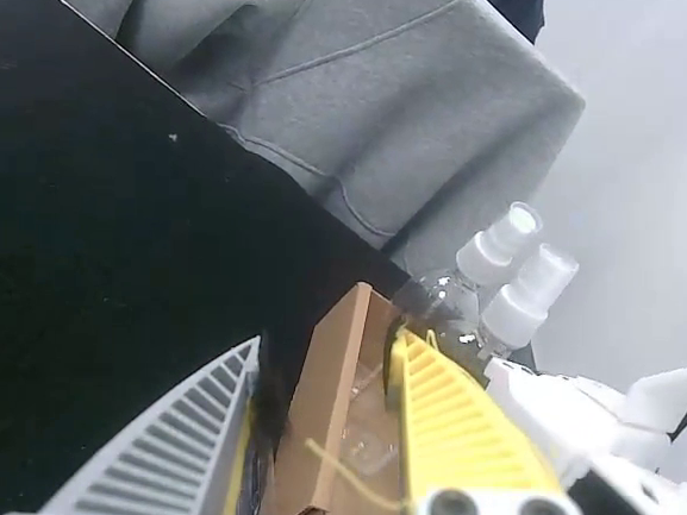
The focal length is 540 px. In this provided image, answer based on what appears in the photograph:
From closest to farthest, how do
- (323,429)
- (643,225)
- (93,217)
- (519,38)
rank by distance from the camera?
(323,429), (93,217), (519,38), (643,225)

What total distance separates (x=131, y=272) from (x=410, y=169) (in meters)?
0.396

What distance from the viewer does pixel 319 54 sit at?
55.5 cm

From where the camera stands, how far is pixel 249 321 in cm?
31.0

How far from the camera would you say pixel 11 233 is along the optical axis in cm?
24.4

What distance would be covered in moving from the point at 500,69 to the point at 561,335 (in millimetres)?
920

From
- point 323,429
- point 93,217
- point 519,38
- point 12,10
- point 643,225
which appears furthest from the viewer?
point 643,225

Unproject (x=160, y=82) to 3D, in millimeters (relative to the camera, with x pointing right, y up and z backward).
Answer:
(-143, 137, -419)

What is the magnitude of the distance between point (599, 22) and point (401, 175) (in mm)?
955

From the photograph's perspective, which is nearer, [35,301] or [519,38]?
[35,301]

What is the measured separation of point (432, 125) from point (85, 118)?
36.4 cm

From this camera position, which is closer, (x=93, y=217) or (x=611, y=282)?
(x=93, y=217)

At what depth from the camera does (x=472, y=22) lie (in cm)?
50.9

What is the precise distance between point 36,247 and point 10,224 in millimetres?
16

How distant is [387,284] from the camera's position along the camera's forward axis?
0.443 m

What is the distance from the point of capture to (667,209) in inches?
45.85

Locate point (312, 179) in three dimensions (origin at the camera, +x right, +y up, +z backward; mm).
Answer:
(-36, 90, -617)

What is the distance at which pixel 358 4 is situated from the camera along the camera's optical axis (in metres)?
0.518

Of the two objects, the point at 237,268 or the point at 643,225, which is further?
the point at 643,225

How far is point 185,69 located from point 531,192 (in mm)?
410

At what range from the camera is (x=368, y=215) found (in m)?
0.634

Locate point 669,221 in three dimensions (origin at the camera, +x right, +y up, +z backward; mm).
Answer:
(676, 74, -1144)

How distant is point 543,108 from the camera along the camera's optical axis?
568mm
